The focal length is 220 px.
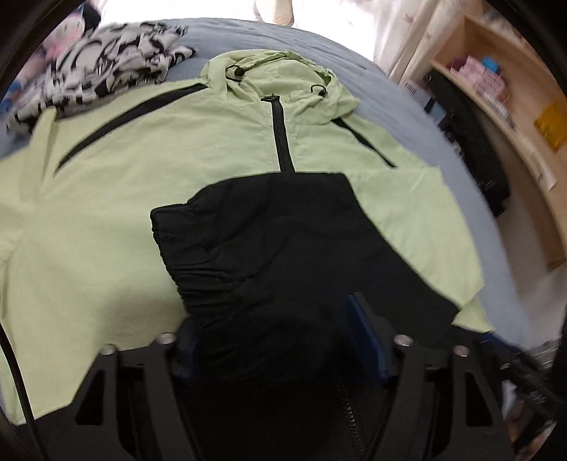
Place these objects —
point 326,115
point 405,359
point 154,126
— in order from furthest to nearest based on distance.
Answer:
point 326,115 > point 154,126 > point 405,359

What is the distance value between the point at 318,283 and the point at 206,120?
0.206 metres

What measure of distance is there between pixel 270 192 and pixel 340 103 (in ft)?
0.737

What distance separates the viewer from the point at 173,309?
12.0 cm

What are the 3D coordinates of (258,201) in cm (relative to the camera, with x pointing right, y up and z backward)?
(-1.9, 3.1, -17.3)

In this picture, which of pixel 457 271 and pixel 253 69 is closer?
pixel 457 271

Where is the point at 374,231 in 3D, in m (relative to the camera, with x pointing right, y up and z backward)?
(0.094, 0.009, -0.209)

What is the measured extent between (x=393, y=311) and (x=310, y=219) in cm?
11.1

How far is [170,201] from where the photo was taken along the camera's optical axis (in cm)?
15.7

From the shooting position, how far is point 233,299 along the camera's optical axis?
131 mm

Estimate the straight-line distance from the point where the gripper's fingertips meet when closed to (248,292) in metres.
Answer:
0.023

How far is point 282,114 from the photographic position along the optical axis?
0.820 ft

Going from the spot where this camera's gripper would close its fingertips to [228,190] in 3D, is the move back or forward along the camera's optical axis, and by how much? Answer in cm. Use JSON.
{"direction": "forward", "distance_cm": 3.5}

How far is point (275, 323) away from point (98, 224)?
151 millimetres

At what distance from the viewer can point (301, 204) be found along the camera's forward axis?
190 millimetres

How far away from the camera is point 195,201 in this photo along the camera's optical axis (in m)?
0.154

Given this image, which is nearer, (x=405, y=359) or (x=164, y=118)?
(x=405, y=359)

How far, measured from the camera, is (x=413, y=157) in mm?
349

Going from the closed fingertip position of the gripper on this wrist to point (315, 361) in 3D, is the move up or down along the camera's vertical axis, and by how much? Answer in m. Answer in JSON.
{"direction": "down", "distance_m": 0.046}

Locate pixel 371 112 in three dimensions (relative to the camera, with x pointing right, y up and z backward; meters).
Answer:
(0.191, 0.272, -0.381)

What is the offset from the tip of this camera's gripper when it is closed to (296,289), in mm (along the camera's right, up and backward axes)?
(11, 0, -23)

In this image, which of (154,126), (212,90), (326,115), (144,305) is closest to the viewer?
(144,305)

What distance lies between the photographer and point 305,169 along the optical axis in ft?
0.738

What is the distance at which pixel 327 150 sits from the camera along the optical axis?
0.255m

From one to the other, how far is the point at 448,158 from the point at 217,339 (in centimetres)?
67.3

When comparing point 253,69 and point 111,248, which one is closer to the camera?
point 111,248

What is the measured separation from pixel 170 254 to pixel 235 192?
0.070 meters
